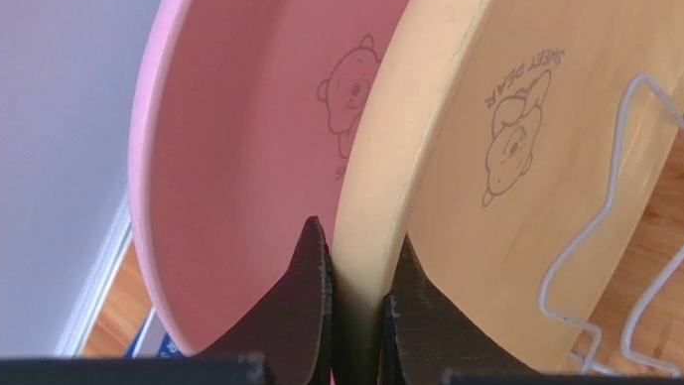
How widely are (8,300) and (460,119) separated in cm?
38.9

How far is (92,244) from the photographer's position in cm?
46.5

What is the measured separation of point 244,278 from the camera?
189 mm

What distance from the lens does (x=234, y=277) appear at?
18.5cm

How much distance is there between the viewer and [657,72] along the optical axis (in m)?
0.211

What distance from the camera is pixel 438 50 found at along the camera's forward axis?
96 mm

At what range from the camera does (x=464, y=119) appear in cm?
14.8

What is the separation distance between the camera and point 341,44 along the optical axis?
202 millimetres

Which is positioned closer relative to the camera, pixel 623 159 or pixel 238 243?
pixel 238 243

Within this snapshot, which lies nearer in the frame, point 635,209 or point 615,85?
point 615,85

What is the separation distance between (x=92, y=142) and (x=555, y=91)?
13.74 inches

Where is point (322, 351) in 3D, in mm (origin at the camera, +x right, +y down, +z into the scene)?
(-2, 19, 78)

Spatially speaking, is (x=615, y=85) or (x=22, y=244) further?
(x=22, y=244)

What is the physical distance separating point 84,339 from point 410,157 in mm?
402

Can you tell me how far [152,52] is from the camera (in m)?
0.144

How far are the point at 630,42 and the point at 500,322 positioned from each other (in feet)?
0.315

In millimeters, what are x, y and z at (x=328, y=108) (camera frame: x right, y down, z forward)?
(-4, -27, 207)

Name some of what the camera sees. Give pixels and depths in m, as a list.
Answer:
- pink plate [274,91]: 0.186 m
- pale yellow plate [557,91]: 0.176 m
